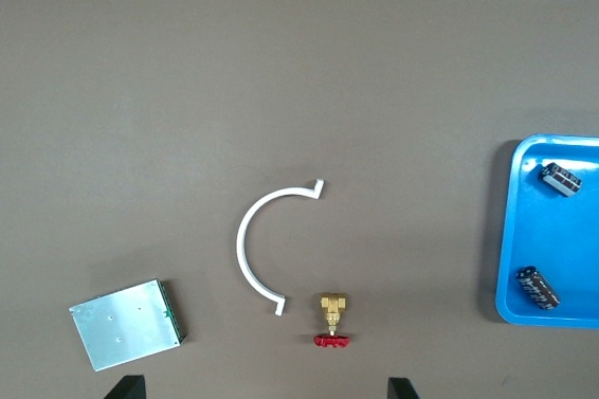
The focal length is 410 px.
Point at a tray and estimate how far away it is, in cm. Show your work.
Position in the image: (568, 251)
Opposite edges: (560, 327), (569, 136)
Size in the image = √((569 - 560)² + (327 - 136)²) = 191 px
Physical size ≈ 26.4 cm
Depth = focal length · physical size / size in the image = 410 · 26.4 / 191 = 56.7 cm
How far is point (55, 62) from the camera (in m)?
0.560
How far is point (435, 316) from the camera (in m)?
0.605
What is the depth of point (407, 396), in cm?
13.3
